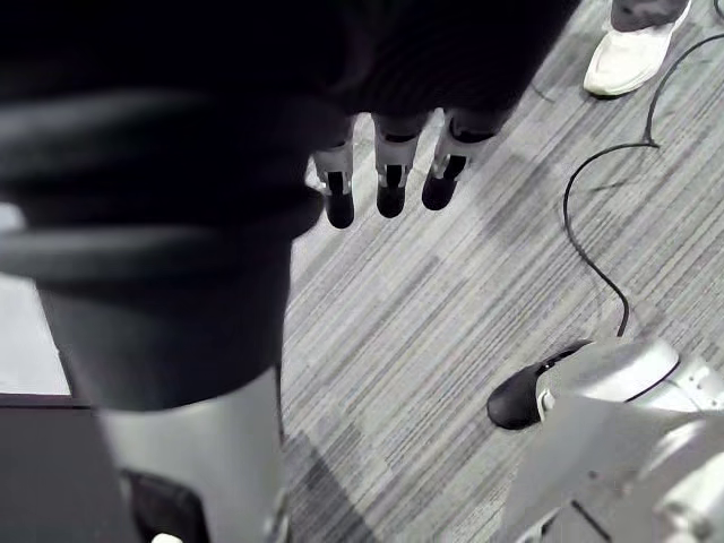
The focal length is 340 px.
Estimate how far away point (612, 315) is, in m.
0.534
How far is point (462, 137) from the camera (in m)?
0.122
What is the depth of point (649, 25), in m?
0.559
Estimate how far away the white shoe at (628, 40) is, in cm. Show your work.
True size ≈ 10.4 cm
Edge pixels: (609, 31), (663, 58)
Size in pixels = √((663 − 609)² + (58 − 31)²) = 60 px
Distance from the camera = focal length × true size ÷ size in pixels = 340 × 10.4 ÷ 60 = 58.9 cm
